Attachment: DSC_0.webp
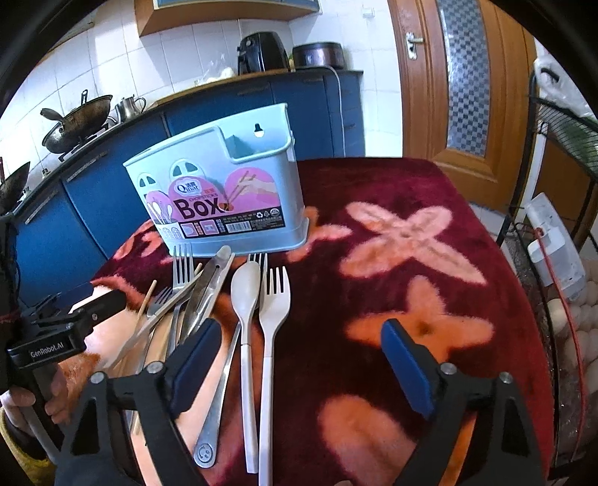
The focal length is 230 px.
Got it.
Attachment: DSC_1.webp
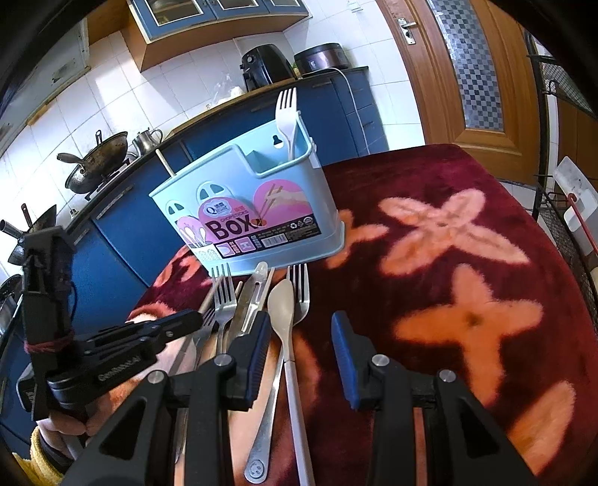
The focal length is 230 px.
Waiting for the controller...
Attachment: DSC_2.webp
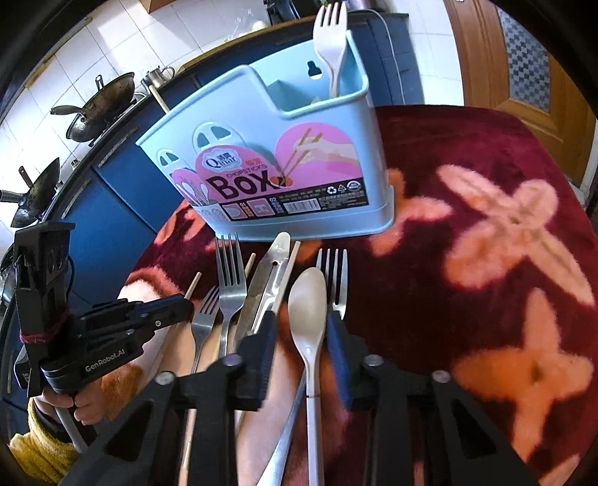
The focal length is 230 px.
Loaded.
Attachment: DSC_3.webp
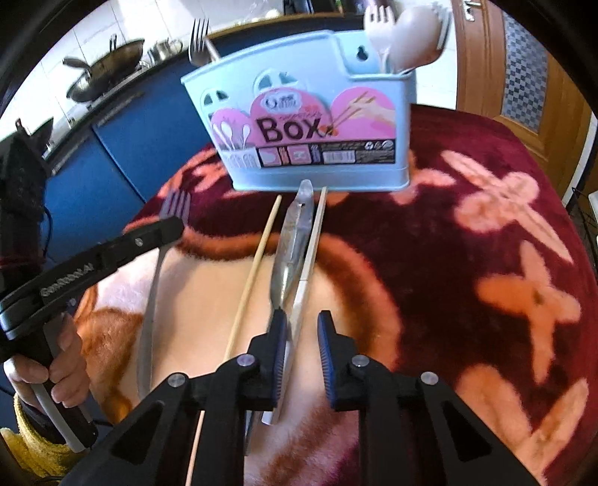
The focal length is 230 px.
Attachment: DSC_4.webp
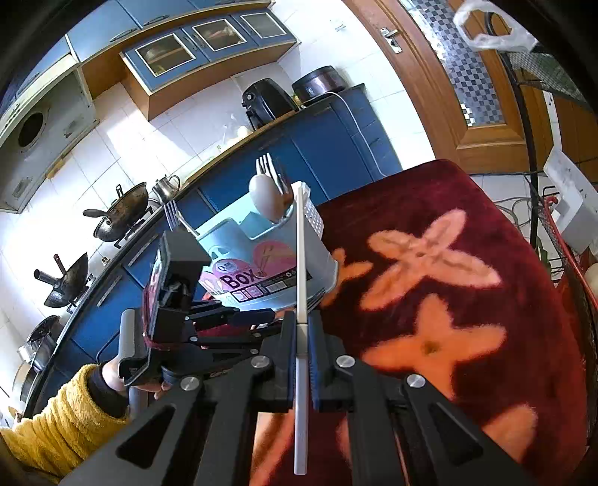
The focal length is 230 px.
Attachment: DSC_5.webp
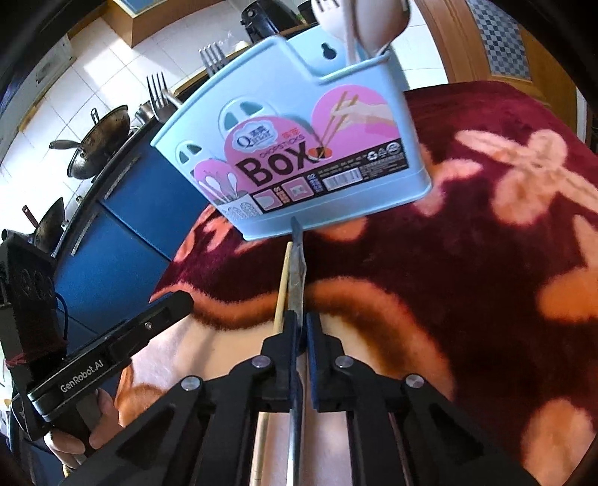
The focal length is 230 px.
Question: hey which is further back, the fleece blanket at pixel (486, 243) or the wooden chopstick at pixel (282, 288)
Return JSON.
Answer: {"answer": "wooden chopstick"}

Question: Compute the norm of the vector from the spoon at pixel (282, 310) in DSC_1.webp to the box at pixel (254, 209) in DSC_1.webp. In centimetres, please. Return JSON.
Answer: {"answer_cm": 9.6}

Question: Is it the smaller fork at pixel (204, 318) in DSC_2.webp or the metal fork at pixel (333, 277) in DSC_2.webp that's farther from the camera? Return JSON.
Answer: {"answer": "smaller fork"}

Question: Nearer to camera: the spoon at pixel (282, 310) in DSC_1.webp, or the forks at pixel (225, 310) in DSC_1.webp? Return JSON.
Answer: {"answer": "spoon"}

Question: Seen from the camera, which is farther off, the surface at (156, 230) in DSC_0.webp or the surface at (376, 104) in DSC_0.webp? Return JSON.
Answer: {"answer": "surface at (376, 104) in DSC_0.webp"}

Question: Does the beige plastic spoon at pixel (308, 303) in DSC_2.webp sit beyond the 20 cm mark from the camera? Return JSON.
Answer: {"answer": false}

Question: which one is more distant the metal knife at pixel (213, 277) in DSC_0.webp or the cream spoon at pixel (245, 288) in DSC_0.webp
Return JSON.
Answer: {"answer": "metal knife"}

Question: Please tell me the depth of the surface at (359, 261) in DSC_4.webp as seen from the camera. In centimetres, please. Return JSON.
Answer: {"answer_cm": 28.4}

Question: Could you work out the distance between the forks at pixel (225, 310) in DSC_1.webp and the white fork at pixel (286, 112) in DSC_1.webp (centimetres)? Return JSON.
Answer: {"answer_cm": 20.6}

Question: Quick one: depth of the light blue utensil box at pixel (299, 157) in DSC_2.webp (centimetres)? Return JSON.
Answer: {"answer_cm": 12.9}

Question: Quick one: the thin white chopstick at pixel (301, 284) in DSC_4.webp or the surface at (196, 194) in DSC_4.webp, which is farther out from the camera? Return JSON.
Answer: {"answer": "surface at (196, 194) in DSC_4.webp"}

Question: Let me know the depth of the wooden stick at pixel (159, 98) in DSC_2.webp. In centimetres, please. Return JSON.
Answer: {"answer_cm": 16.2}

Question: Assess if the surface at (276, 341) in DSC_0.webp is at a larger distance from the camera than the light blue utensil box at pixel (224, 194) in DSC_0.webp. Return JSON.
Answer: {"answer": false}

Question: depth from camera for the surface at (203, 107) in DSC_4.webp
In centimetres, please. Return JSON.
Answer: {"answer_cm": 111.1}

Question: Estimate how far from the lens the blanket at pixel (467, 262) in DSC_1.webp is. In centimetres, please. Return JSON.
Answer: {"answer_cm": 15.3}

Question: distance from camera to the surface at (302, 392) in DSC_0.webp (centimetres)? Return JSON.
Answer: {"answer_cm": 12.6}

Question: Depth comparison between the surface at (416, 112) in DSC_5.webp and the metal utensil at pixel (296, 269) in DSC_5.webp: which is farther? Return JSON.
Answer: {"answer": "surface at (416, 112) in DSC_5.webp"}

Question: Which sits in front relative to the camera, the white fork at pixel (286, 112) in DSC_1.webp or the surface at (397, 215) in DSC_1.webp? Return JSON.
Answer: {"answer": "white fork at pixel (286, 112) in DSC_1.webp"}

